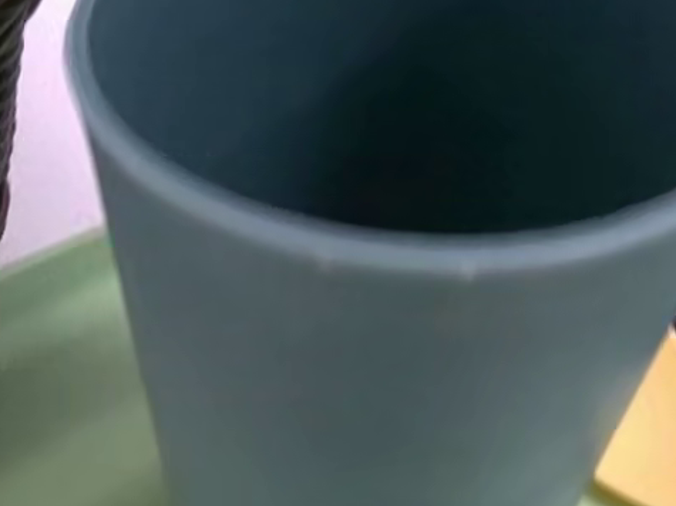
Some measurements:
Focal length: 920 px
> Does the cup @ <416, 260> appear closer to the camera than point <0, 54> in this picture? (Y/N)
Y.
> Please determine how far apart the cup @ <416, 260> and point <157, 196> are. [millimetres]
25 mm.
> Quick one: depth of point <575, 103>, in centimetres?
12.7 cm.
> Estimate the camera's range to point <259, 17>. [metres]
0.125 m.
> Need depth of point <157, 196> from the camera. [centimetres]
8.4 cm.
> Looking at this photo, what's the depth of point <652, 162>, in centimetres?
11.7 cm.
